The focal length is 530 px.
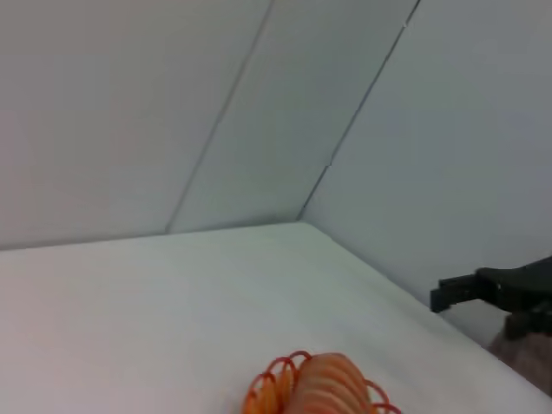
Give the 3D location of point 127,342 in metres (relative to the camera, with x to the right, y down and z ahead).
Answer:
(-0.121, 0.110, 0.430)

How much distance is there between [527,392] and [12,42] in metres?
0.740

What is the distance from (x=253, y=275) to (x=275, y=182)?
19.0 cm

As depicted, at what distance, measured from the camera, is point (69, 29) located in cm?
38.6

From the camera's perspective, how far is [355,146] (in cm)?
89.4

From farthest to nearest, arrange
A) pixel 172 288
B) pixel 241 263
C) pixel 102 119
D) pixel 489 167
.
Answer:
1. pixel 489 167
2. pixel 241 263
3. pixel 172 288
4. pixel 102 119

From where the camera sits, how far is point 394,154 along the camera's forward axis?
86.3cm

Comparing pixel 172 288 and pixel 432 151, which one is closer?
pixel 172 288

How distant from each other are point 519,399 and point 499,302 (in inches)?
12.51

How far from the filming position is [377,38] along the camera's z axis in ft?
2.562

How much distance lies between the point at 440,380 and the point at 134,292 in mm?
381

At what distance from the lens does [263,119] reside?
26.04 inches

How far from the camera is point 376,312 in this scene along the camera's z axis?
732 millimetres

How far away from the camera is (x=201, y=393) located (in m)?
0.418

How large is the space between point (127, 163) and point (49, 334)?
0.599ft

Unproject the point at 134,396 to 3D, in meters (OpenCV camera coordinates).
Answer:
(-0.101, 0.136, 0.381)

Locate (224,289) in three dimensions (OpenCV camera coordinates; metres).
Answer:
(-0.057, 0.092, 0.585)

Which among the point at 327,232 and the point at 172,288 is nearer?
the point at 172,288

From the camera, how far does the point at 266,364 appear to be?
19.49 inches

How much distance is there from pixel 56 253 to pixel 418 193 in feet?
1.846

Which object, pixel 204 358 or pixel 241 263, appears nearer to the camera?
pixel 204 358

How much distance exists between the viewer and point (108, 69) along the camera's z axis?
432 mm

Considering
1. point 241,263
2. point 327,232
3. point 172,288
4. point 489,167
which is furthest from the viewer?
point 327,232
